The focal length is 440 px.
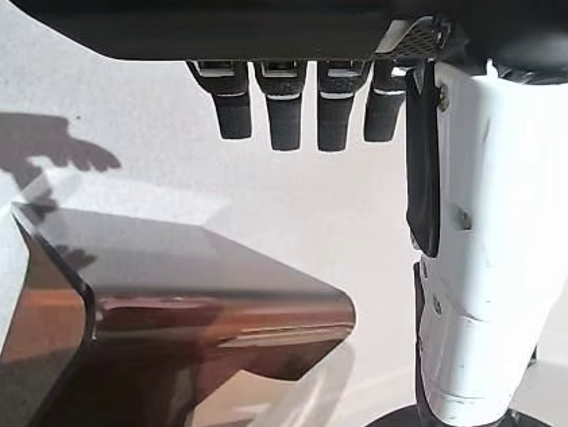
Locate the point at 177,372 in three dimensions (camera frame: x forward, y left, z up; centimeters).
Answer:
(36.1, 8.3, -12.3)

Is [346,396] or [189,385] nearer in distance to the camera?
[189,385]

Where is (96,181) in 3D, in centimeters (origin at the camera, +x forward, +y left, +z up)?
(63.4, 26.3, 4.6)

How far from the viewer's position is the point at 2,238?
1.875 ft

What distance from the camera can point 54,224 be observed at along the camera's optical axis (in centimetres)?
48.5

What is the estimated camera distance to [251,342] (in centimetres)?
38.4

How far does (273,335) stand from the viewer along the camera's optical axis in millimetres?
393

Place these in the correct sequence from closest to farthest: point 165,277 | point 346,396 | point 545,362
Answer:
point 165,277, point 346,396, point 545,362

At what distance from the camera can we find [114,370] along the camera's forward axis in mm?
321

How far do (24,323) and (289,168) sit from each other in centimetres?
48.0

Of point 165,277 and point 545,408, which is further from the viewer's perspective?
point 545,408

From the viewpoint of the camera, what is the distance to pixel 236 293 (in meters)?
0.38

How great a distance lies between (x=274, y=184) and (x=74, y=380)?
21.81 inches

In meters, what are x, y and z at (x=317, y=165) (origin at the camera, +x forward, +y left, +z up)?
(0.892, -0.069, 0.099)

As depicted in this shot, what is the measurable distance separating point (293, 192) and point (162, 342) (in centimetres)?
55.9

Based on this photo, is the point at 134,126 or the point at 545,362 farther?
the point at 545,362

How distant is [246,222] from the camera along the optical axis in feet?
2.60

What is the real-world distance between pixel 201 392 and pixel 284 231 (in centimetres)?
46.8

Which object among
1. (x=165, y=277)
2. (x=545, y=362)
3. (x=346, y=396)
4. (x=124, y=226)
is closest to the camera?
(x=165, y=277)

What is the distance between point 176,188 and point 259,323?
385 millimetres

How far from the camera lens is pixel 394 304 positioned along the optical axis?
1069 millimetres

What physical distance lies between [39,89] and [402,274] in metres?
0.85

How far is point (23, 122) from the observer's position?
0.57 metres
